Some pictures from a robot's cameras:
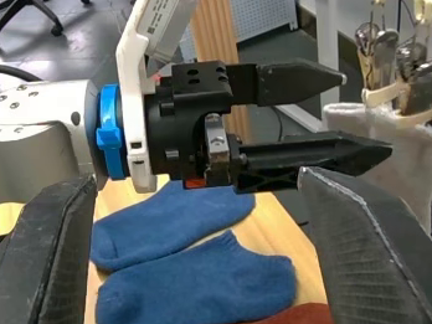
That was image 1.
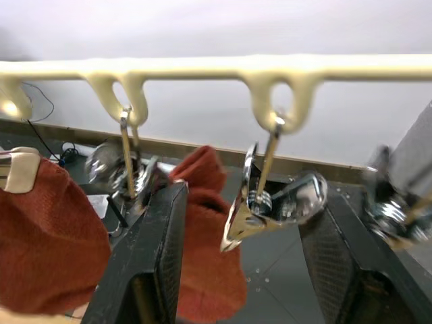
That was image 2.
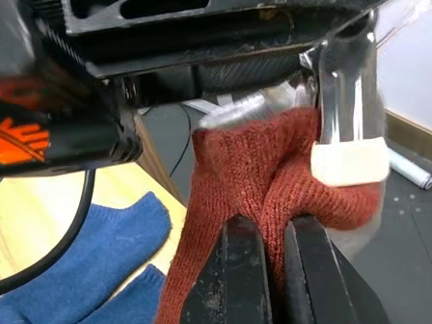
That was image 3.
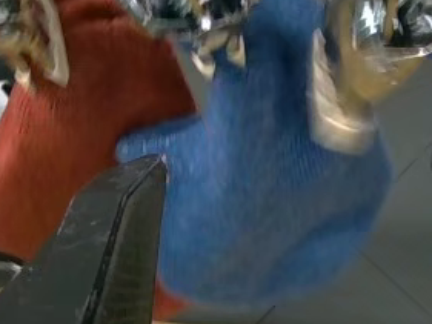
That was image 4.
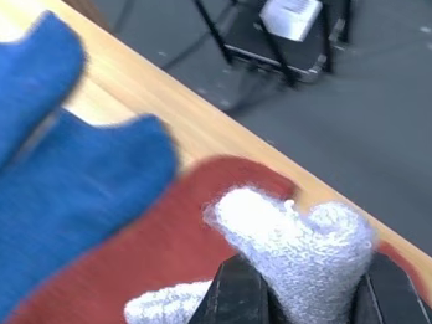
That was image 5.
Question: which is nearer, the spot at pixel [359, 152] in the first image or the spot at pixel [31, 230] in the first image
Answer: The spot at pixel [31, 230] in the first image sits closer.

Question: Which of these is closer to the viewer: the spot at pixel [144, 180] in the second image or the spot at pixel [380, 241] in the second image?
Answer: It's the spot at pixel [380, 241] in the second image.

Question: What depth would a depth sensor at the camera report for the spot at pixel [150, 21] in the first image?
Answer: About 22.7 cm from the camera.

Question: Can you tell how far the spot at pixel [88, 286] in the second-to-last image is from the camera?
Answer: The spot at pixel [88, 286] in the second-to-last image sits about 6.7 cm away.

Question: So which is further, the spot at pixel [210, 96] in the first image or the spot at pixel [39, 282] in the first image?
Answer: The spot at pixel [210, 96] in the first image sits farther back.

